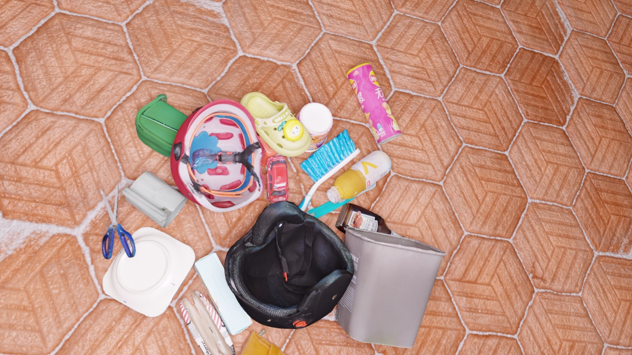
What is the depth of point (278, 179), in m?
1.040
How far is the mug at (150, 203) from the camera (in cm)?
96.3
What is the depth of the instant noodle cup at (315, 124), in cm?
112.3
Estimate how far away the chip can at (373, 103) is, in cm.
120.5
